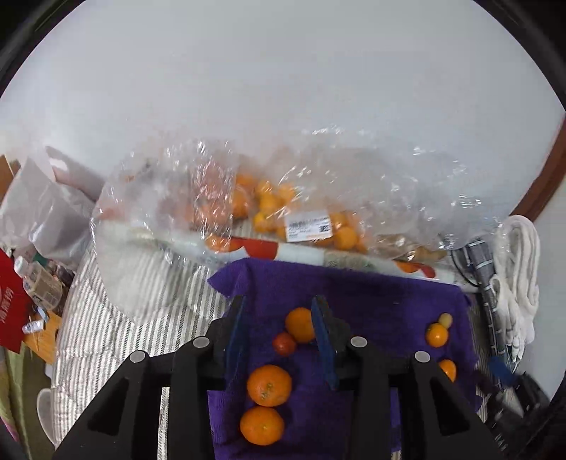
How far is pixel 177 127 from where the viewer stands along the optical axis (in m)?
0.254

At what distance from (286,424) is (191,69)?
41.2 centimetres

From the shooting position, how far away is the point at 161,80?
0.641ft

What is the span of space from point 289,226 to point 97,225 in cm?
27.5

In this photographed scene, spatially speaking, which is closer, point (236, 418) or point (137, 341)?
point (236, 418)

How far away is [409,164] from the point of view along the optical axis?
0.238 metres

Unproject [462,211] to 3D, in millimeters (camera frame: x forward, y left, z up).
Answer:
(243, -281, 53)

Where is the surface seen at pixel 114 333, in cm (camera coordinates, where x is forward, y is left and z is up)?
(17.9, 18.6, -9.9)

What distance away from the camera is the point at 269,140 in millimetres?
266

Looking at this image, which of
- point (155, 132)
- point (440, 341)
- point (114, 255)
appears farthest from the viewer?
point (155, 132)

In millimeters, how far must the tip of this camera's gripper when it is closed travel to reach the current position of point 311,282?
107

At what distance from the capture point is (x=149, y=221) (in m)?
0.220

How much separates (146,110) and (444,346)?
1.790ft

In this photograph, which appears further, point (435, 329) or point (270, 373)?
point (435, 329)

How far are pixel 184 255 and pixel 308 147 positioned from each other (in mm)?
201

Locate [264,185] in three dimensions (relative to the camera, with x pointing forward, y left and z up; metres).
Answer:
(0.280, 0.020, 0.078)

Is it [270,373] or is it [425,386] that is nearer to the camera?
[425,386]

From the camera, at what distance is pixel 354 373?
0.065 meters

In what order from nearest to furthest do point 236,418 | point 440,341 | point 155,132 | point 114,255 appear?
point 236,418
point 440,341
point 114,255
point 155,132

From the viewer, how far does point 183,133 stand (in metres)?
0.228

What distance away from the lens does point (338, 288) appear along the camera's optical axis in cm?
23.7

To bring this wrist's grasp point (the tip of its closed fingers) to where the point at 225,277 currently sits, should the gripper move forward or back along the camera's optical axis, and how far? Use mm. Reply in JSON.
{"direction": "forward", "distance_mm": 82}

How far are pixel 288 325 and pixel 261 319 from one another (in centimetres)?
3.0

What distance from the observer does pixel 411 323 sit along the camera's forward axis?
0.236 m

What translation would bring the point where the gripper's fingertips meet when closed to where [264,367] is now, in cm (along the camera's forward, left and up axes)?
(4.0, 1.3, -7.3)

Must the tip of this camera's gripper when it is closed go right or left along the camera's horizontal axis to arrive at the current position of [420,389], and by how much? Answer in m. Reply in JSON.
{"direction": "right", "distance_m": 0.046}

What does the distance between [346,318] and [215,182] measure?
0.710ft
